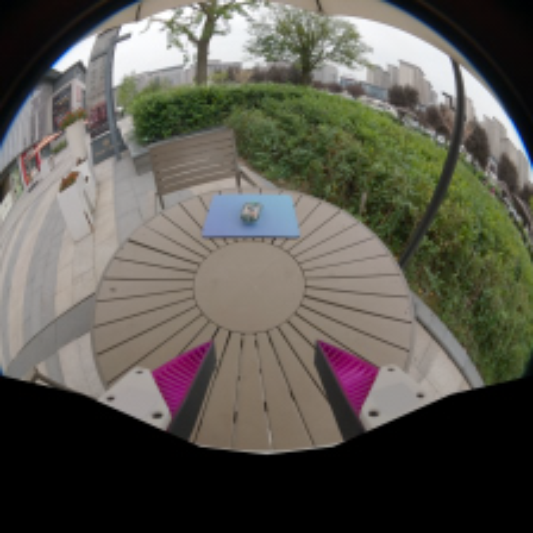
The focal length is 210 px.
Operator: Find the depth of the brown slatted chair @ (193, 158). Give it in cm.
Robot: 97.7 cm.
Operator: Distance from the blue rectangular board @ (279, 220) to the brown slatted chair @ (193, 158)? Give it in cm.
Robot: 73.3 cm.
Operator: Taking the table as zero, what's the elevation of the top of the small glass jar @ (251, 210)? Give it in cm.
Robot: 3.5 cm.
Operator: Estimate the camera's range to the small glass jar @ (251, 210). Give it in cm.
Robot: 57.3 cm.
